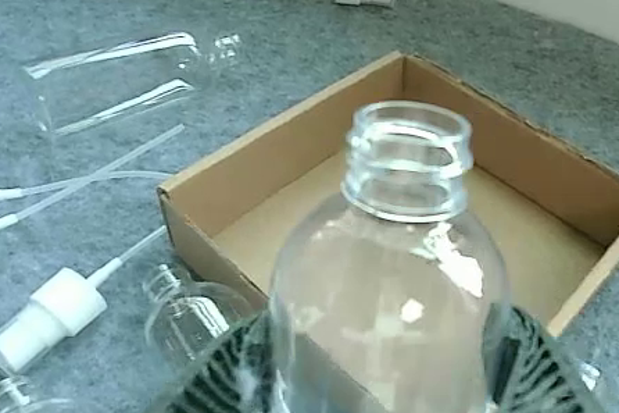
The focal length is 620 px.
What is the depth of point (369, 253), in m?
0.100
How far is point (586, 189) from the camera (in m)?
0.298
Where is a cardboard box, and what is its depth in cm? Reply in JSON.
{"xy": [561, 216], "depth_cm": 31.6}
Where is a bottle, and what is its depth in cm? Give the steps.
Position in the image: (389, 287)
Endpoints: (270, 316), (503, 324)
Apparent size = √((503 - 270)² + (324 - 316)²) = 233 px
Real size ≈ 4.0 cm
Depth = focal length · real size / apparent size = 620 · 4.0 / 233 = 10.6 cm
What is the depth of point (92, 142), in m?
0.318
